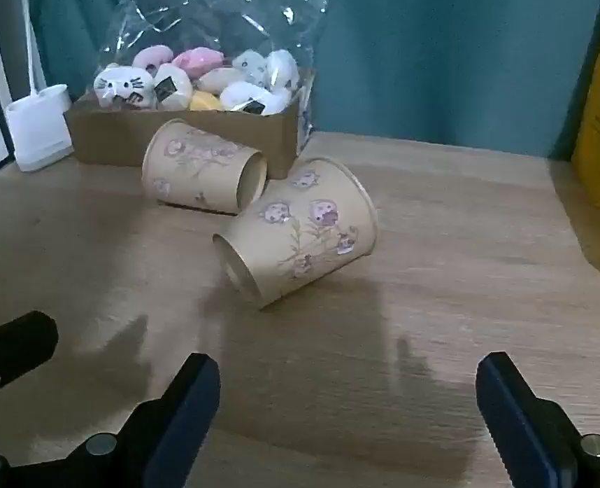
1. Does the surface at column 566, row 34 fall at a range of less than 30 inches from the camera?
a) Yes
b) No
a
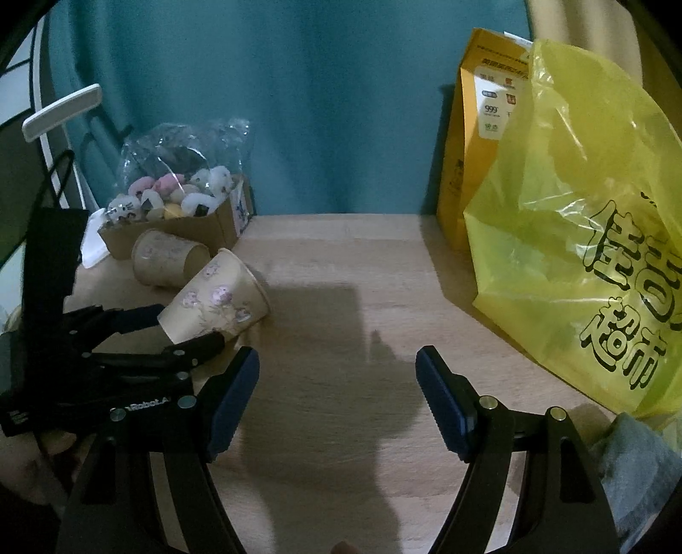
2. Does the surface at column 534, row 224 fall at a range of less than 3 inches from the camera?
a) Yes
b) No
b
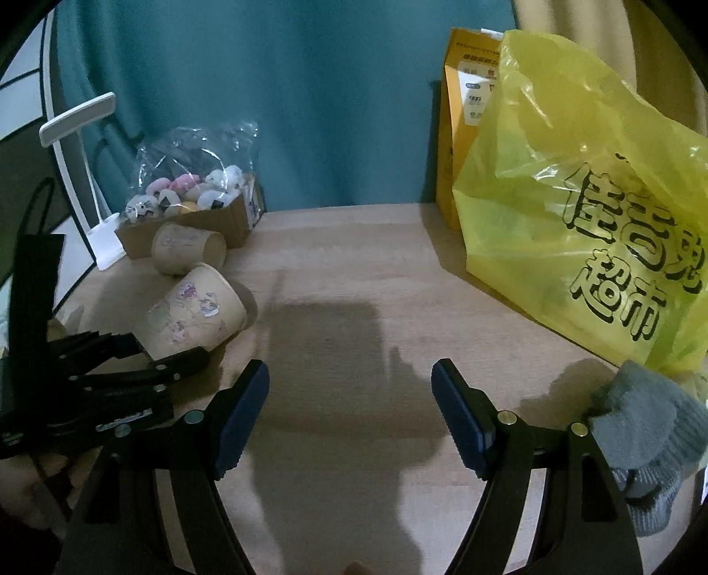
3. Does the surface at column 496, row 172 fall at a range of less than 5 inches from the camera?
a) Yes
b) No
b
